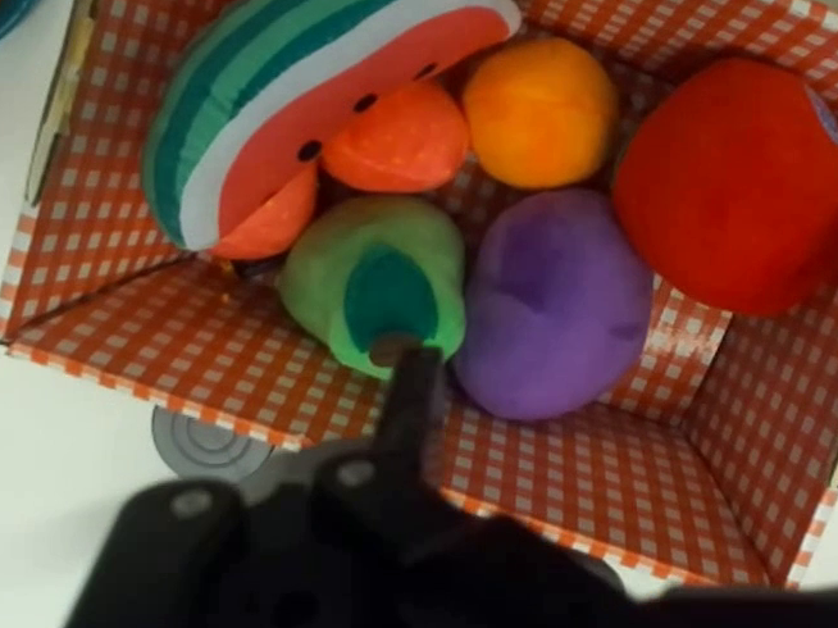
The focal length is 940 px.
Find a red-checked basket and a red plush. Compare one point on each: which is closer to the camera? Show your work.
Red-checked basket: at (787, 436), depth: about 31.7 cm
Red plush: at (741, 186), depth: about 28.1 cm
Compare the depths: 28.1 < 31.7
Closer to the camera: red plush
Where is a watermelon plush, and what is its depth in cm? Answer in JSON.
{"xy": [327, 76], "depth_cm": 26.4}
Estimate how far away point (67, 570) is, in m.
0.39
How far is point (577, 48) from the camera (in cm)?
33.6
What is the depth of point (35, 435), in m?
0.38
